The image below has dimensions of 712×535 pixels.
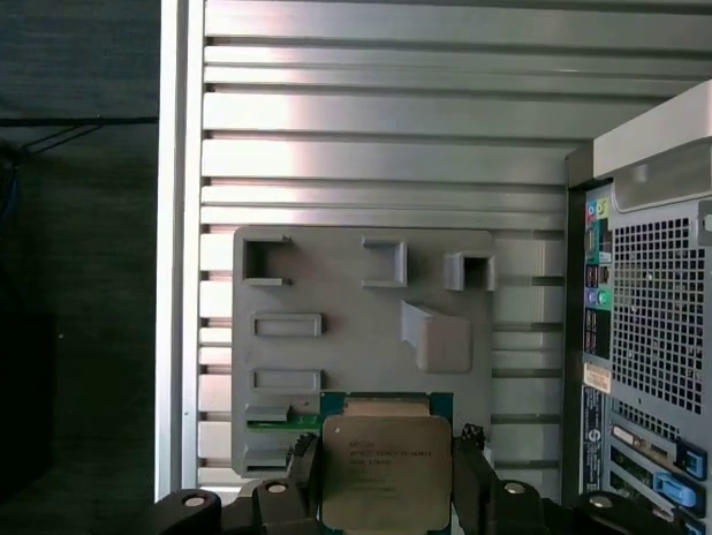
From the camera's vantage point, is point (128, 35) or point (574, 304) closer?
point (574, 304)

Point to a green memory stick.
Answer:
(300, 424)

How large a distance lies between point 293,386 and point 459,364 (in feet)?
0.557

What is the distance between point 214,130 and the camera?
1.282 ft

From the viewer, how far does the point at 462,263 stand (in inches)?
13.54

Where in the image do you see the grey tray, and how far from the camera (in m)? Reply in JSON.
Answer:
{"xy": [360, 326], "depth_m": 0.381}

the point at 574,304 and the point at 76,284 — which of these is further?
the point at 76,284

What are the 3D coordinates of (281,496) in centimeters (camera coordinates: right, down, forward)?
(-1.8, 5.5, 10.9)

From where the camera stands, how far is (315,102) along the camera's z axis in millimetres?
389

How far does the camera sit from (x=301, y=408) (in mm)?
380

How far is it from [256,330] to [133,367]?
100.3 centimetres

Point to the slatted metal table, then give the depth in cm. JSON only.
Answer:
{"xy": [371, 117], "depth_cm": 38.9}

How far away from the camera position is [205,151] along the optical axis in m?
0.388

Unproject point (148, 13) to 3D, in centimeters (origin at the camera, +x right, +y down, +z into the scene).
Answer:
(-56.3, -68.8, 123.4)

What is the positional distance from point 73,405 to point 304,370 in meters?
1.132

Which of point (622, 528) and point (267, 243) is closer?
point (622, 528)

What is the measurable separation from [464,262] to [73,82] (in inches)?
51.99

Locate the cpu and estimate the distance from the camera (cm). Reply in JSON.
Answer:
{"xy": [383, 487], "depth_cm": 15.3}

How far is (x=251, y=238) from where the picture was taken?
13.57 inches

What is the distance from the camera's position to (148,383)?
1.204m

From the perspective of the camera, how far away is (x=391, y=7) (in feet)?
1.280
